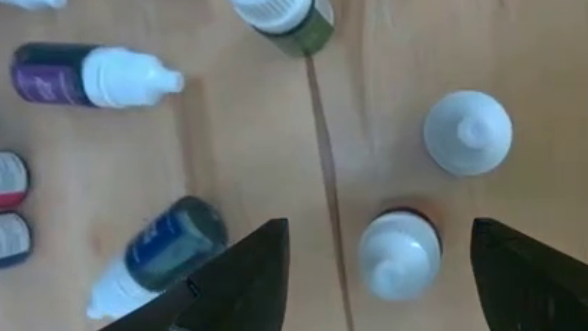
What's the depth of point (582,177) in this frame? Tell me briefly.
Looks like 0.113 m.
Camera-to-point (344,302) range? Tell me briefly.
Depth: 0.134 m.
Is it the case that point (352,45) is closer to the camera than point (134,210)? True or false?
True
How far back from the lens is point (575,174)? Tell me briefly.
0.114 m.
Compute the depth of point (417,28) in camera coordinates. Tell me briefly.
Somewhere near 0.125 m.
Find the distance between point (286,193) and the camera. Answer in a sentence.
It's about 0.138 m away.
